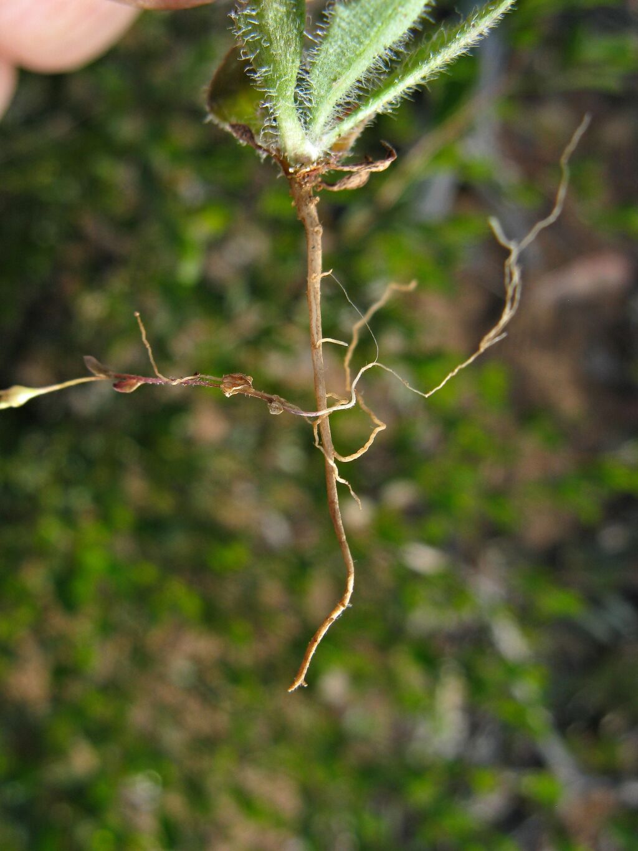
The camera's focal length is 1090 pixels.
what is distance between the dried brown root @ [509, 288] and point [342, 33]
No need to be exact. 41 mm.
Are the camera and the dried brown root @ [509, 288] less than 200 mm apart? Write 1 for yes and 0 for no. 1
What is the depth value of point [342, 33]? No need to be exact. 102 mm.
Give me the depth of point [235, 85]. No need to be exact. 117 mm.
